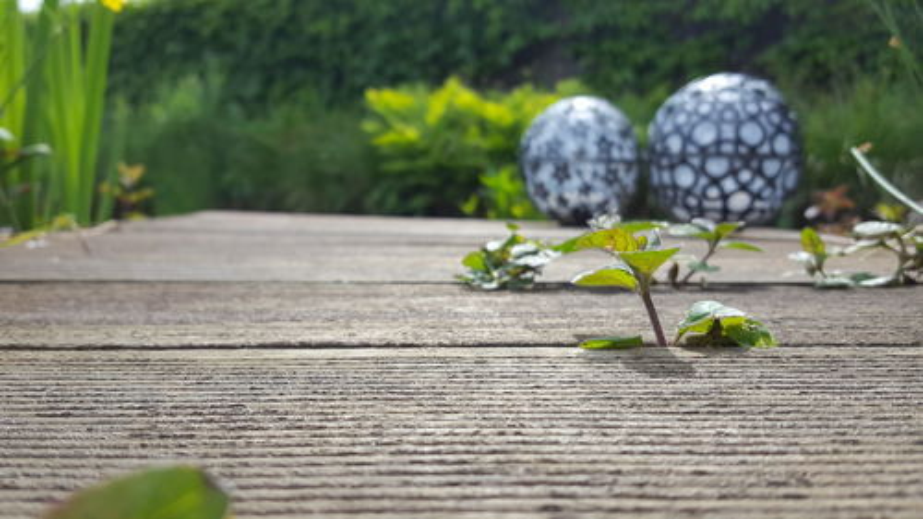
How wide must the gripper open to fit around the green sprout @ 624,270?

6.1 centimetres

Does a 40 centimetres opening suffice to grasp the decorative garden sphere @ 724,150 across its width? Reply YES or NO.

YES

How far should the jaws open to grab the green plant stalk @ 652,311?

0.5 centimetres

